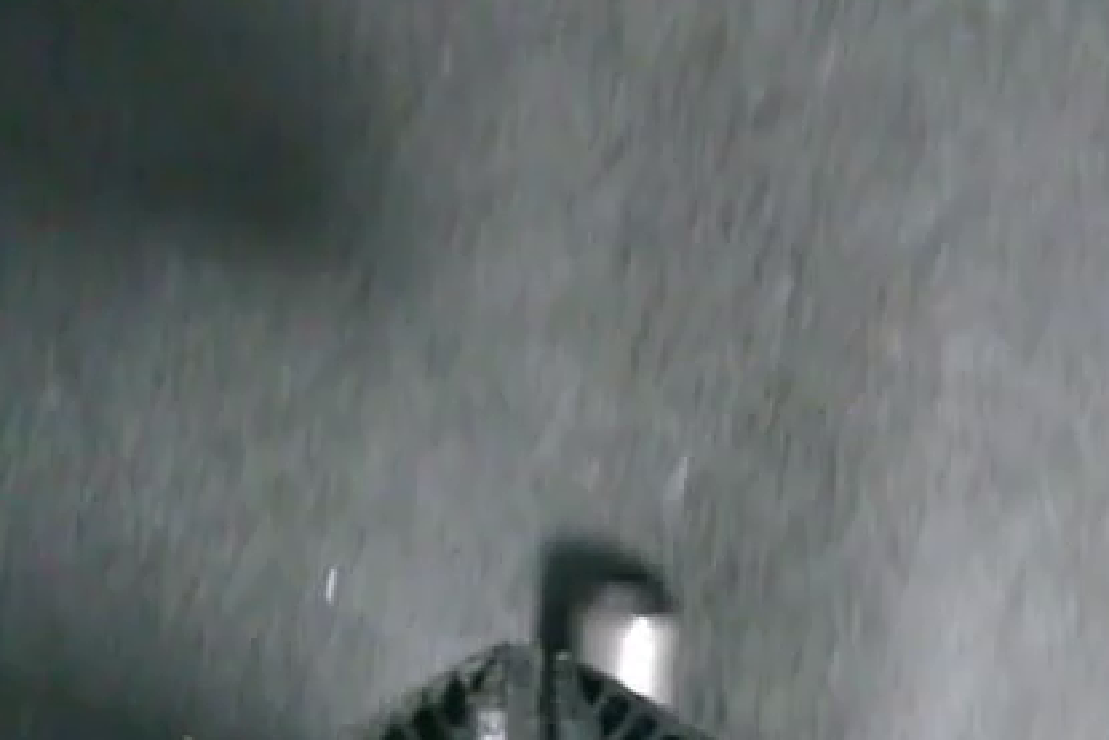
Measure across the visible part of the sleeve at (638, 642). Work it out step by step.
Actual size ≈ 1.8 cm
Edge pixels: (579, 611), (676, 663)
Size in pixels = √((676 − 579)² + (663 − 611)²) = 110 px
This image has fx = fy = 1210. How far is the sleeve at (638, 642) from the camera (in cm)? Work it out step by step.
Depth = focal length × actual size ÷ size in pixels = 1210 × 1.8 ÷ 110 = 19.8 cm
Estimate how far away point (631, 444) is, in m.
0.19
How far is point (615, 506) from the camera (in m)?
0.19
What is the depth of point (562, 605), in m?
0.20
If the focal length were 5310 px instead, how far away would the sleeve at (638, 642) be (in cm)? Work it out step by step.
Depth = focal length × actual size ÷ size in pixels = 5310 × 1.8 ÷ 110 = 86.9 cm
